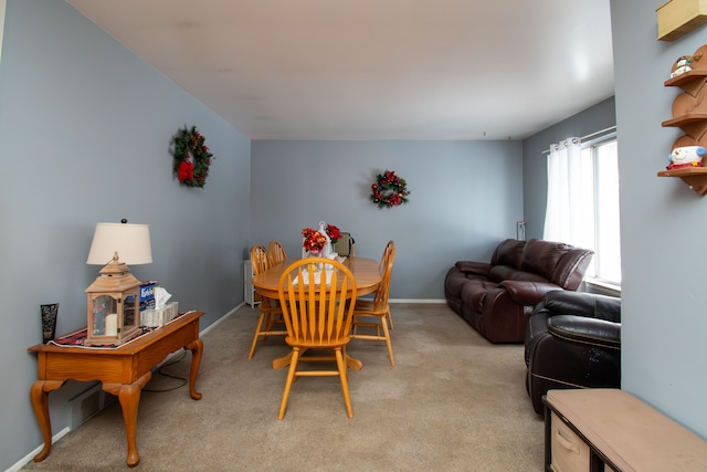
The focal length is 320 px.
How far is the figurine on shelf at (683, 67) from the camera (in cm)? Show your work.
Edge pixels: (669, 78), (700, 55)
Physical size ≈ 12.4 cm
Apparent size = √((700 - 669)² + (78 - 55)²) = 39 px
Depth = focal length × physical size / apparent size = 320 × 12.4 / 39 = 101.7 cm
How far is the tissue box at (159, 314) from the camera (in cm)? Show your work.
Edge pixels: (140, 322), (178, 310)
Physical size ≈ 22.4 cm
Apparent size = √((178 - 140)² + (322 - 310)²) = 40 px
Depth = focal length × physical size / apparent size = 320 × 22.4 / 40 = 179.2 cm
